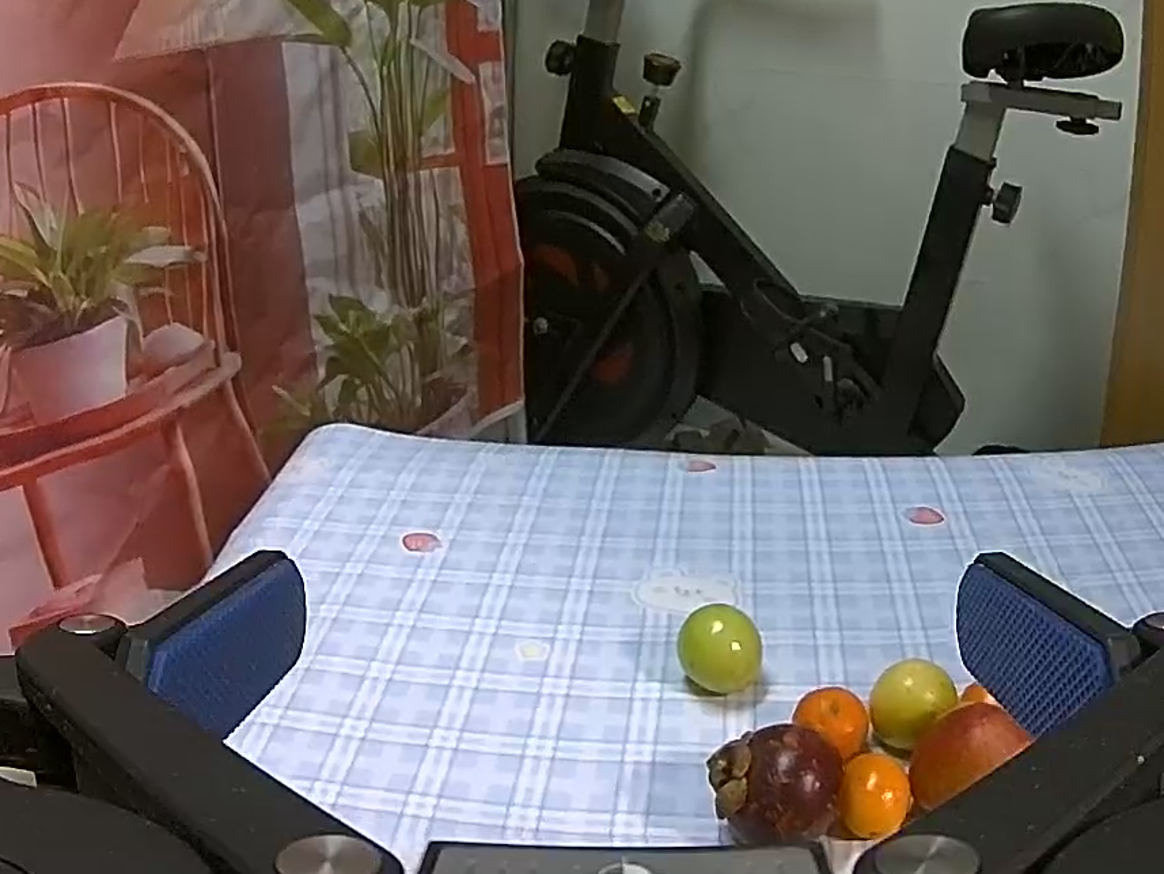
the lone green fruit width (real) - 4 centimetres
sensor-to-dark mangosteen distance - 37 centimetres
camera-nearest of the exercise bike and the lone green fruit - the lone green fruit
